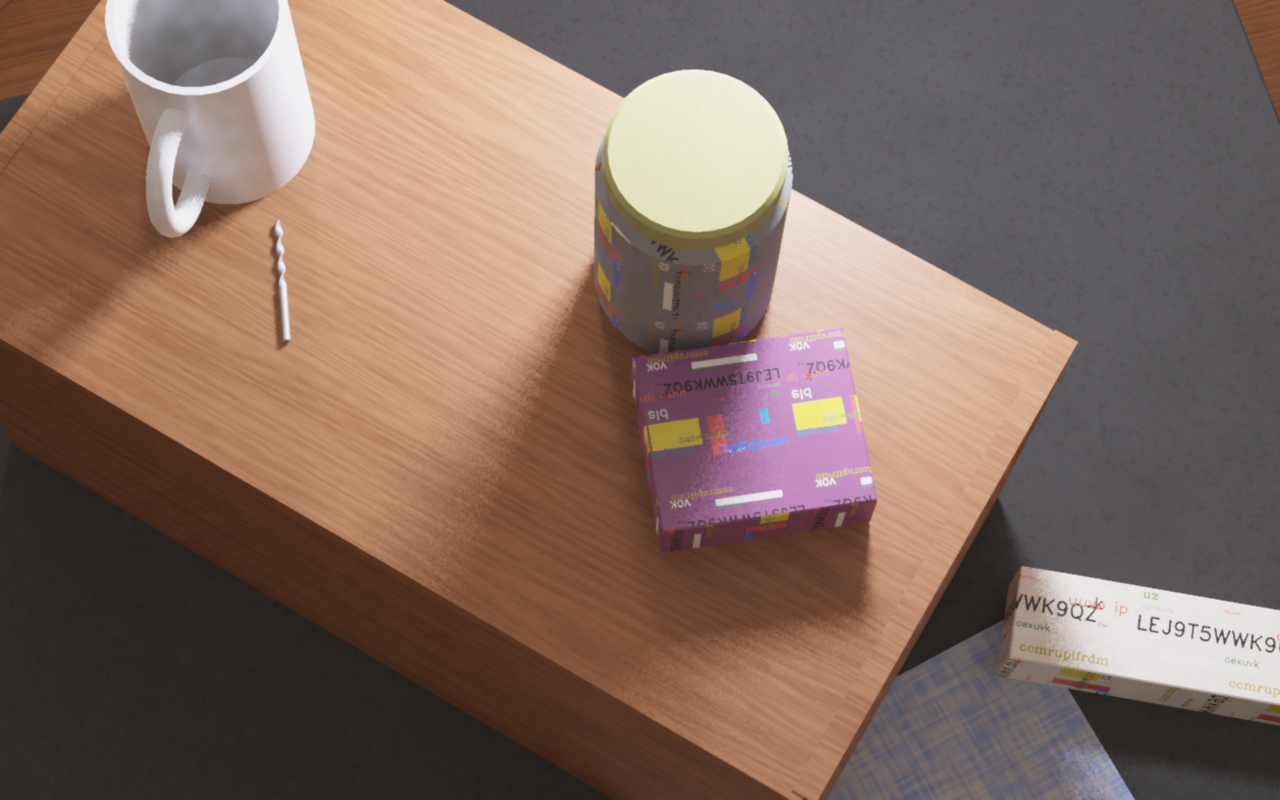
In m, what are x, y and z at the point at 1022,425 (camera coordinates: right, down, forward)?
(0.156, 0.010, 1.024)

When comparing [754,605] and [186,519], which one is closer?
[754,605]

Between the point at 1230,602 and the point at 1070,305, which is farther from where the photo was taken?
the point at 1070,305

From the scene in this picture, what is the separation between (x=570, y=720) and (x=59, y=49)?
1.42 m

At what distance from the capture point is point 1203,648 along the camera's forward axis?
1176 millimetres

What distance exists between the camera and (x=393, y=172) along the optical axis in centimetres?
105.8

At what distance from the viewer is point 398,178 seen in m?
1.06

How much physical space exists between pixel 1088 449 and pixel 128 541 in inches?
18.76

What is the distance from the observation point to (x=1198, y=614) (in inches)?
46.52

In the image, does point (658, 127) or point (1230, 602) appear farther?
point (1230, 602)

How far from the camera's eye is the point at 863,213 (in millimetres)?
1290

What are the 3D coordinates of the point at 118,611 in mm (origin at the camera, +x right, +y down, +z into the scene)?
(-252, 102, 1212)

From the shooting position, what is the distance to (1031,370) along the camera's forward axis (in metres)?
1.03

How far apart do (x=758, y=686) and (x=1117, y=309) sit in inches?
15.09

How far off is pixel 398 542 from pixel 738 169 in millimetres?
210

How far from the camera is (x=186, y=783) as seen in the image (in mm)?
1185

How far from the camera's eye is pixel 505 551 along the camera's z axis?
39.49 inches

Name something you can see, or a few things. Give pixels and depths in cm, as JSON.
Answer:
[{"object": "box", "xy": [752, 439], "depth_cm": 99.0}]
